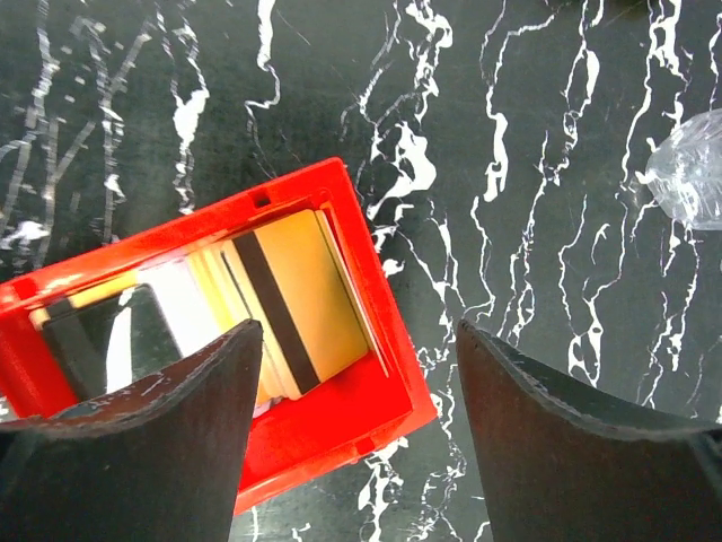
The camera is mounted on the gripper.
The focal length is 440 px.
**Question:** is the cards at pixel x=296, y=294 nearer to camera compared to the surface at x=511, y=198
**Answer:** yep

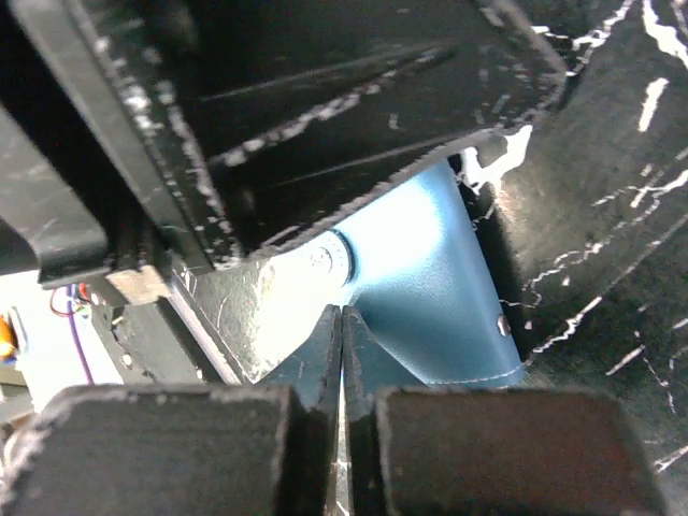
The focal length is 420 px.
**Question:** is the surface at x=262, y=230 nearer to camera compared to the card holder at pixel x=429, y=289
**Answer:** yep

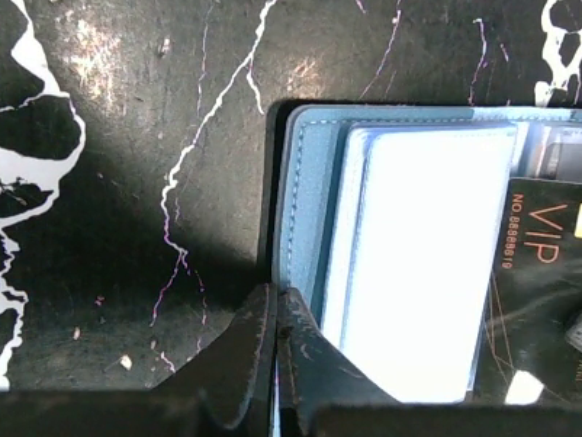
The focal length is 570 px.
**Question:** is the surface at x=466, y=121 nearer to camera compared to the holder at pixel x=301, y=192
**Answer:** nope

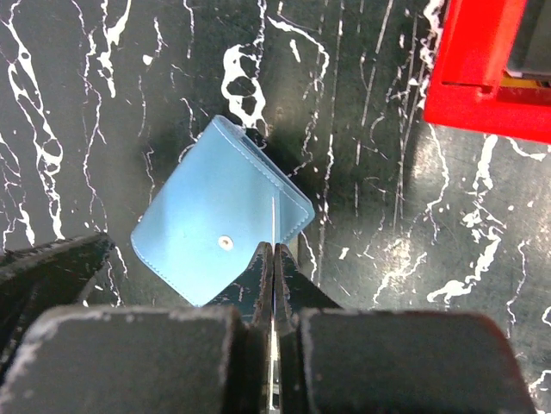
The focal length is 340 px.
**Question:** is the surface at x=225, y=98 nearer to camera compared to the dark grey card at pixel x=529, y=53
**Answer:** nope

